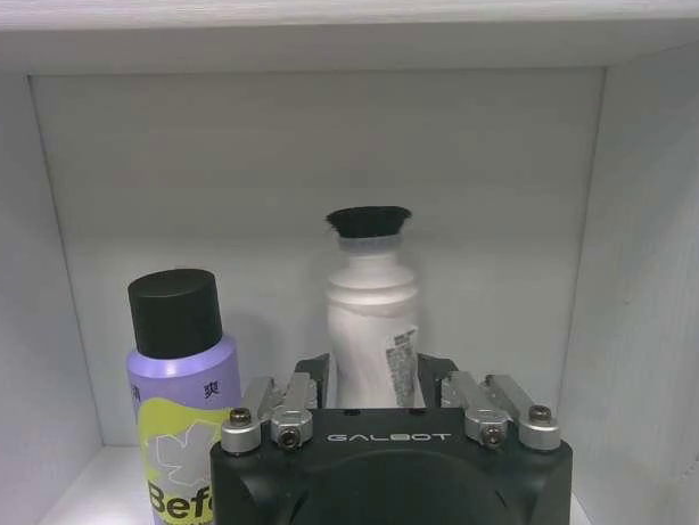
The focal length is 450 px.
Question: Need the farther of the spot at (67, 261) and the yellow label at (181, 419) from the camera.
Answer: spot at (67, 261)

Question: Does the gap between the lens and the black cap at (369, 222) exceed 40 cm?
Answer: Nope

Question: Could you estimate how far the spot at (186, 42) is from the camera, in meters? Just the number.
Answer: 0.141

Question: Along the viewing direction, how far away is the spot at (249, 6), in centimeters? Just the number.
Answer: 11.7

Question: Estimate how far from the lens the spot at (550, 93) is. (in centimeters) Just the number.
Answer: 19.8

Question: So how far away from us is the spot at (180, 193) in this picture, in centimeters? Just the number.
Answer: 21.4

